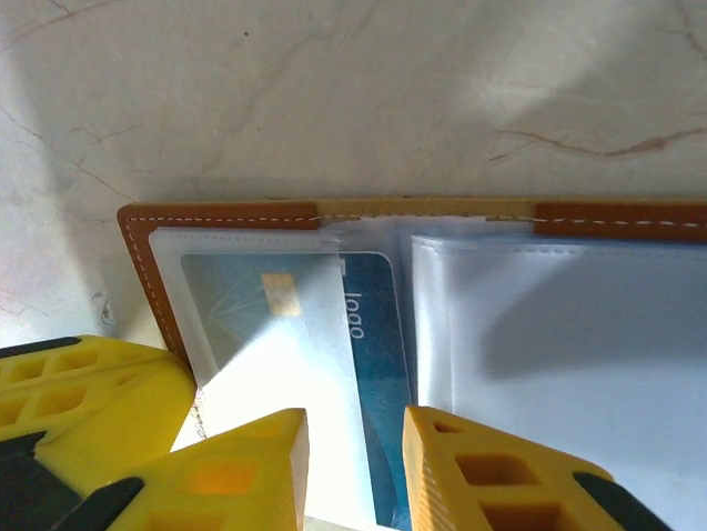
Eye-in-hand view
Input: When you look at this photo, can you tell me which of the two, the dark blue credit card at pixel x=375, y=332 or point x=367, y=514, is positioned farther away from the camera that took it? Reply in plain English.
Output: Ranking the dark blue credit card at pixel x=375, y=332 and point x=367, y=514 by depth, the farther comes out as point x=367, y=514.
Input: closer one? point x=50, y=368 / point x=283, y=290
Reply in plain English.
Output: Between point x=50, y=368 and point x=283, y=290, the one closer to the camera is point x=283, y=290.
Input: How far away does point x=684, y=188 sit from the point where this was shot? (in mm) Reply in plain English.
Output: Measured from the camera, point x=684, y=188 is 70mm away.
